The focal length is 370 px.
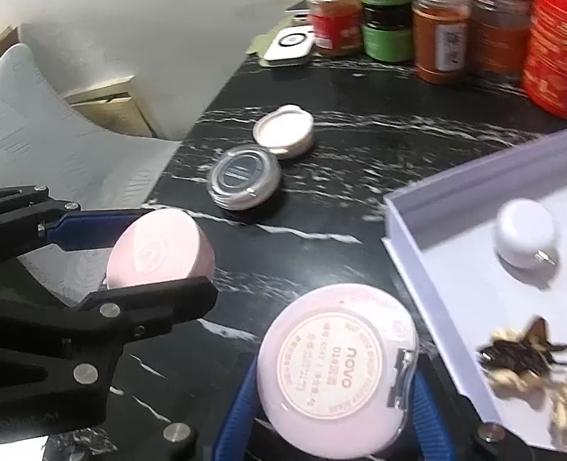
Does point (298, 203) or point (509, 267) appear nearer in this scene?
point (509, 267)

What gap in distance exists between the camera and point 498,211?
26.7 centimetres

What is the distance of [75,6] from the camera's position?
26.07 inches

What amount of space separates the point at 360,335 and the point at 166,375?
0.23 meters

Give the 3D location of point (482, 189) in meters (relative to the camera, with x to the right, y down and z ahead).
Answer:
(0.153, -0.035, 0.256)

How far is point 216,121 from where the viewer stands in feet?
1.45

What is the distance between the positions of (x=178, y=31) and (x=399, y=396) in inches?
30.84

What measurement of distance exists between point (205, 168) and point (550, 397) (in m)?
0.39

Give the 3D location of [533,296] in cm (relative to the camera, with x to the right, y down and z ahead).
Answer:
(18.5, 4.6, 22.3)

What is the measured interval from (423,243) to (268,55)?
1.132 ft

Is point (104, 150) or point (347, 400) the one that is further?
point (104, 150)

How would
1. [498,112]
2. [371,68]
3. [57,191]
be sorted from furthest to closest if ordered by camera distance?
[57,191]
[371,68]
[498,112]

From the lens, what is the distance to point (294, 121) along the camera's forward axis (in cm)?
36.8

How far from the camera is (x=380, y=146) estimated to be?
34.6 cm

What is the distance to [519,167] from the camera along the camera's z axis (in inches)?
9.73

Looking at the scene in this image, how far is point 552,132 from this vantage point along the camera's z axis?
0.988 feet

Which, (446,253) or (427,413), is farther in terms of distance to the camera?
(446,253)

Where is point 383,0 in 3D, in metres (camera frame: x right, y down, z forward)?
(0.103, -0.265, 0.347)

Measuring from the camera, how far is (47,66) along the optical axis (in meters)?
0.88

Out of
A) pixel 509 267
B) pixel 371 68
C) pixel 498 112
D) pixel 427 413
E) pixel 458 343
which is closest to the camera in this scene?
pixel 427 413

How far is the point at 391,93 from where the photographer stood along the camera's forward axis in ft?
1.27

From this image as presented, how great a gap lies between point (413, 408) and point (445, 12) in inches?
14.41

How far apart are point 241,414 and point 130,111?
1005mm
